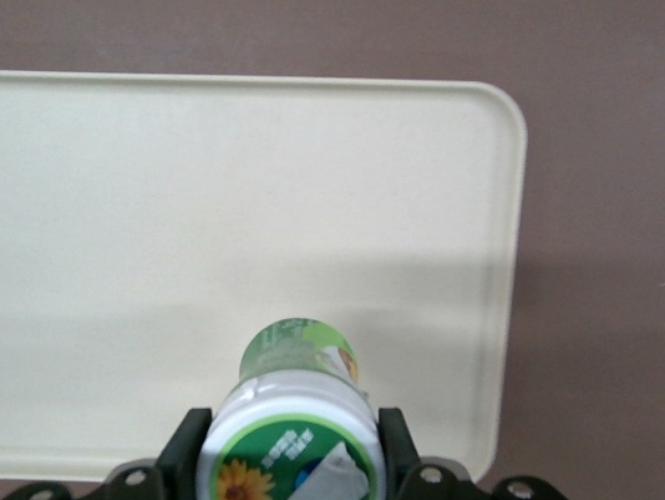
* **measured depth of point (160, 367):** 12.6 in.
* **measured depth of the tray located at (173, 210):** 11.9 in.
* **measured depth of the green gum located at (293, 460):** 5.0 in.
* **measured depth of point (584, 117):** 11.7 in.
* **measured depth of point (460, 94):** 11.5 in.
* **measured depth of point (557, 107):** 11.6 in.
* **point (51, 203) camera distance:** 11.9 in.
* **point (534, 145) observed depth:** 11.8 in.
